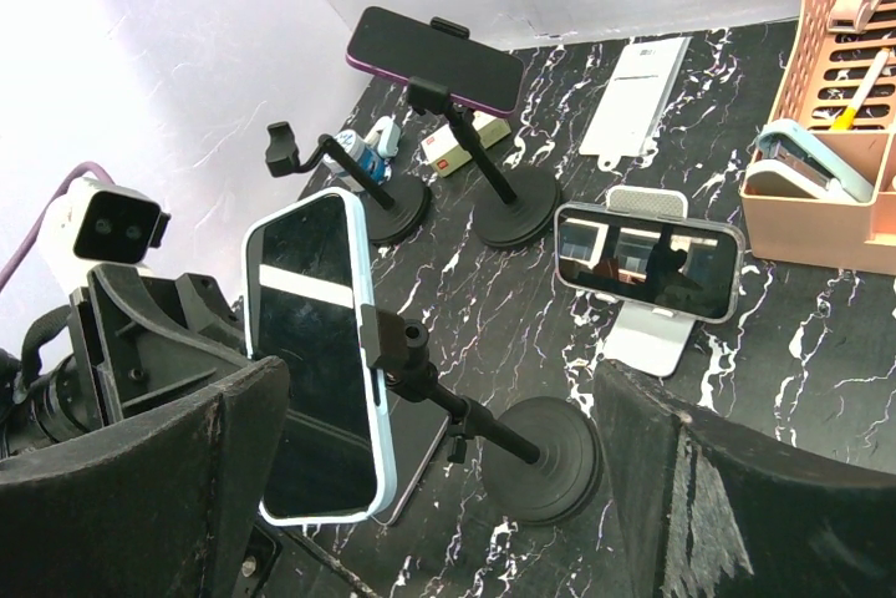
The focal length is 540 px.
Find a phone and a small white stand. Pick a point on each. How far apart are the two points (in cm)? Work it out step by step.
Phone: at (309, 285), depth ≈ 25.3 cm
Small white stand: at (646, 339), depth ≈ 47.7 cm
Difference across the image ≈ 23.6 cm
Depth difference = 47.7 − 25.3 = 22.4 cm
Total distance = √(difference across the image² + depth difference²) = √(23.6² + 22.4²) = 32.5 cm
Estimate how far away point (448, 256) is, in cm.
66.1
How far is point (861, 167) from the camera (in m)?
0.40
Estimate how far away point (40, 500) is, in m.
0.06
